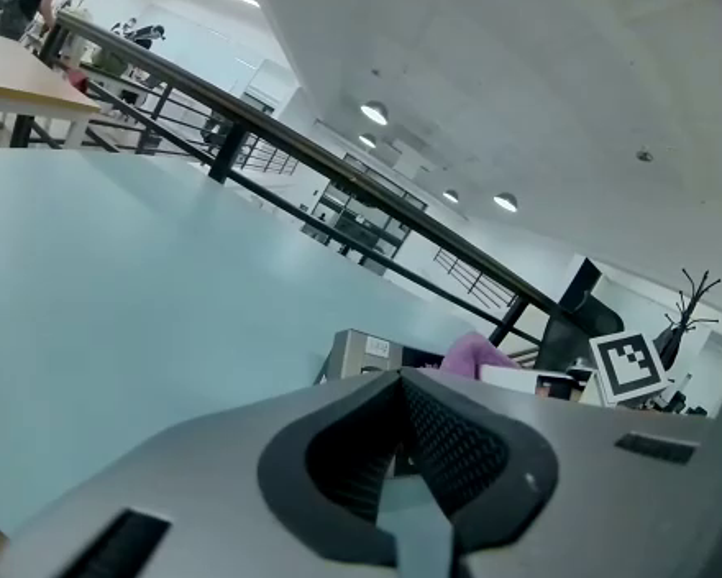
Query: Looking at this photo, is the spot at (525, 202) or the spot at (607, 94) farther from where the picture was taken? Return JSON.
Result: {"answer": "spot at (525, 202)"}
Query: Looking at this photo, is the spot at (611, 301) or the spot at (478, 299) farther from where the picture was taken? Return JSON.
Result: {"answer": "spot at (478, 299)"}
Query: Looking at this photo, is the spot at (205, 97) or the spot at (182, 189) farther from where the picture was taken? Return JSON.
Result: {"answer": "spot at (205, 97)"}
